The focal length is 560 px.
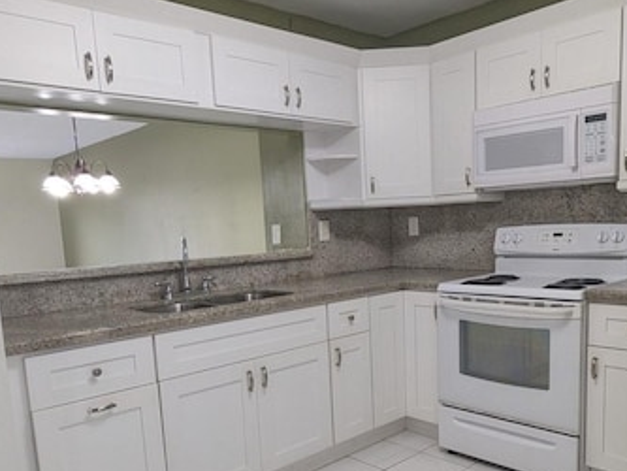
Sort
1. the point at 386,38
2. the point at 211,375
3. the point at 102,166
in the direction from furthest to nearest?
the point at 386,38
the point at 102,166
the point at 211,375

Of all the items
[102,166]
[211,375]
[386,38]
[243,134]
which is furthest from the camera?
[386,38]

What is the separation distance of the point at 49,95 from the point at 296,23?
1.66 metres

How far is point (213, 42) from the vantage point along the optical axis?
2.67 m

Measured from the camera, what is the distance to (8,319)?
2299mm

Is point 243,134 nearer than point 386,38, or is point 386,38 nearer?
point 243,134

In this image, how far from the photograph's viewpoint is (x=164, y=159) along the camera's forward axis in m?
2.89

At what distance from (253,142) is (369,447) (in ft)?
6.02

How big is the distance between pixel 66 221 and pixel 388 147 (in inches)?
69.1

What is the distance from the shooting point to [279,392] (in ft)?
8.26

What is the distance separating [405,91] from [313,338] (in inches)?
60.6

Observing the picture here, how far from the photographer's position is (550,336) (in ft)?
7.70

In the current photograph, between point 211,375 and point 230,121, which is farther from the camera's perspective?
point 230,121

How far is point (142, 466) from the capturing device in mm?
2062

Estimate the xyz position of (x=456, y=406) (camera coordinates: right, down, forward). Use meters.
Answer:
(0.73, 0.87, 2.72)

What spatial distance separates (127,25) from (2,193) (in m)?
0.85

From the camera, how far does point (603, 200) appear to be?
111 inches

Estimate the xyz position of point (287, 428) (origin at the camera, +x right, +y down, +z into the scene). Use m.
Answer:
(-0.12, 0.91, 2.54)

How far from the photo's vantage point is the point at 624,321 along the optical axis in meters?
2.20

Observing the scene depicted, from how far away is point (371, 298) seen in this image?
9.58ft

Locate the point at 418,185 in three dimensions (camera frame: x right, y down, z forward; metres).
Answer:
(0.62, -0.27, 3.26)

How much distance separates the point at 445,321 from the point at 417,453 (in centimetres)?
74

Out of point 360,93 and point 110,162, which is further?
point 360,93
